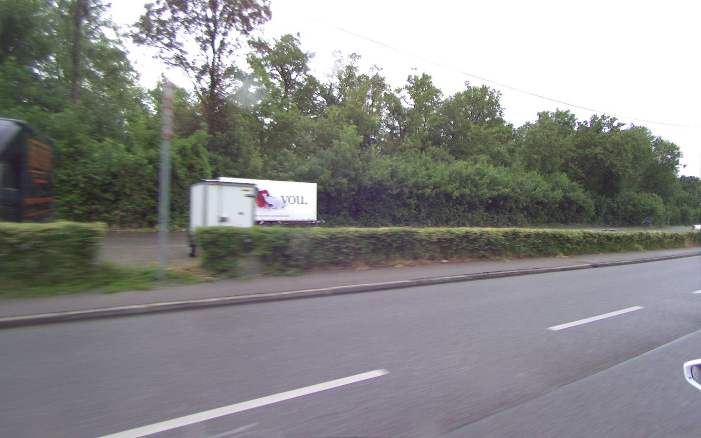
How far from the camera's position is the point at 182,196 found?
18567mm

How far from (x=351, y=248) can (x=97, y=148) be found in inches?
518

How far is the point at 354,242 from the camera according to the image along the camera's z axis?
9108 mm

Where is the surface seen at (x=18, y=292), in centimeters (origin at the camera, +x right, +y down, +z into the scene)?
(-515, 105, 552)

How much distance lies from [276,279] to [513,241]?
28.9 ft

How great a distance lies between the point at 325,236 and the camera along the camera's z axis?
28.3 feet

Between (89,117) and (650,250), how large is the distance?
26961 millimetres

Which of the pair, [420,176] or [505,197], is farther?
[505,197]

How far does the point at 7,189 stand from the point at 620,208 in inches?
3092

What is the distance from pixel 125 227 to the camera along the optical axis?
55.4 ft

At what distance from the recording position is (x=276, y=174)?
26344 millimetres

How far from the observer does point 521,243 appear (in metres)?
12.9

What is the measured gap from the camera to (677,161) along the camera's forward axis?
2890 inches

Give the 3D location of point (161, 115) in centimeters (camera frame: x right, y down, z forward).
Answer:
(-325, -173, 610)

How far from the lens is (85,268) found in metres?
6.24

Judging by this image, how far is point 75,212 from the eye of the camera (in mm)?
16236

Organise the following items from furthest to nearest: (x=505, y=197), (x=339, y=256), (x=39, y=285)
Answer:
(x=505, y=197) → (x=339, y=256) → (x=39, y=285)

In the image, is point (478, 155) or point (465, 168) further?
point (478, 155)

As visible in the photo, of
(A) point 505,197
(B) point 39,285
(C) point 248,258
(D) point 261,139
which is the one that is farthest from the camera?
(A) point 505,197

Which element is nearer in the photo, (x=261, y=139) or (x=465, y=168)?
(x=261, y=139)

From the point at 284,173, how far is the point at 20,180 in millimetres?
16783

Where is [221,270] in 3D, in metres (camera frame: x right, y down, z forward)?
(-2.70, 0.96, 7.40)

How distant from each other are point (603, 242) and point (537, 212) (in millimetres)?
30874
